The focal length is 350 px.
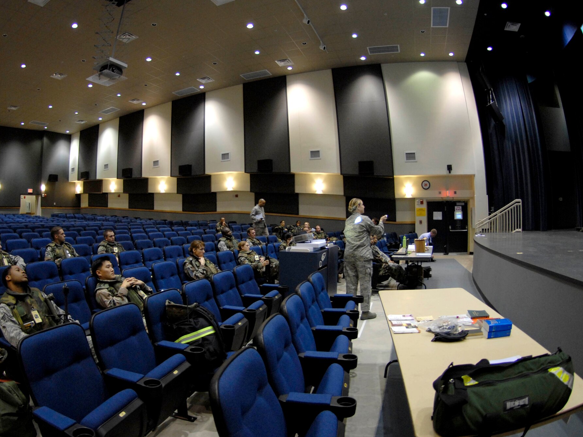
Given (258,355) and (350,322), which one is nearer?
(258,355)

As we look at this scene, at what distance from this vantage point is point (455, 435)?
1134mm

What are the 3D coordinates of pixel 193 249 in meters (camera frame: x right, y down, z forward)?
(-1.23, 0.39, 4.41)

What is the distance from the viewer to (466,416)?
3.72 ft

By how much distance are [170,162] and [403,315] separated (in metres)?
15.2

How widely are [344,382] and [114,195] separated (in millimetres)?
21080

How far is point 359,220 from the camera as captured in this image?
4496 millimetres

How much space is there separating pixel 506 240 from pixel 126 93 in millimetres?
14888

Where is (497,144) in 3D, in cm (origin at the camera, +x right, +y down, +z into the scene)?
(630, -226, 1083)

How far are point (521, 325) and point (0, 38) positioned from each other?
14.2 metres

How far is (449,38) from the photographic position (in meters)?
10.1

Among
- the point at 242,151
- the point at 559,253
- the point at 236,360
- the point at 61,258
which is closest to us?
the point at 236,360

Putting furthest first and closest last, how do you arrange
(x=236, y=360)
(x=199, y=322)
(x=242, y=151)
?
1. (x=242, y=151)
2. (x=199, y=322)
3. (x=236, y=360)

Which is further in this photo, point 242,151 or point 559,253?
point 242,151

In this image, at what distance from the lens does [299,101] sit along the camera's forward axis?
12872 millimetres

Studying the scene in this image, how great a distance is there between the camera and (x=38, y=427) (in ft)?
7.12

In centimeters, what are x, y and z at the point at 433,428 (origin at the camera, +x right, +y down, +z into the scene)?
(49, 72, 119)

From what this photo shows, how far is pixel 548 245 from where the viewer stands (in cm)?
507

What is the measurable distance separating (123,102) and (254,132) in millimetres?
6978

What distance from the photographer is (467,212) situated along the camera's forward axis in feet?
38.5

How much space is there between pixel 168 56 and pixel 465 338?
12310 mm

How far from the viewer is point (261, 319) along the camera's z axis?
3.33 meters

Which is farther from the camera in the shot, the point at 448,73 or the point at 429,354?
the point at 448,73
